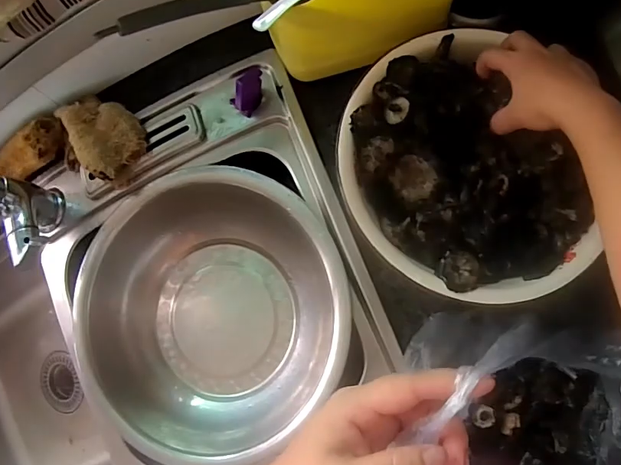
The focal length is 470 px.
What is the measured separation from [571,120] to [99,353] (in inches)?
20.86

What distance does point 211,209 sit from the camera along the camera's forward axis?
1.810 feet

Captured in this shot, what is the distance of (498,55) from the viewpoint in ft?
1.190

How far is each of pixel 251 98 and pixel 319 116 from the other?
0.261ft

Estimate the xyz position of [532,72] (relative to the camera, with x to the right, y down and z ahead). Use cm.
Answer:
(15.8, -12.8, 31.4)

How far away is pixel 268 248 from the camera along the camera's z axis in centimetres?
57.3

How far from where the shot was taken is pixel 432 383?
22.3 centimetres

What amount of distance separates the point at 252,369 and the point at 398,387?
0.363 m

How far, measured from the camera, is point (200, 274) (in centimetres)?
59.2

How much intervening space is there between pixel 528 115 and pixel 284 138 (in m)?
0.272

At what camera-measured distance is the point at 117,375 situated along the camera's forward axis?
1.680 ft

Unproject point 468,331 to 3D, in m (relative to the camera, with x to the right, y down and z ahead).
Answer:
(0.142, 0.089, 0.401)

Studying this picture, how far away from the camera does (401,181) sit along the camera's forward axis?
419mm

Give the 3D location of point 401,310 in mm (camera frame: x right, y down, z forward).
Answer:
(92, 80, 468)

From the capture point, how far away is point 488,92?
0.407m

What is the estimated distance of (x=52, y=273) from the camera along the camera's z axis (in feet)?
1.735
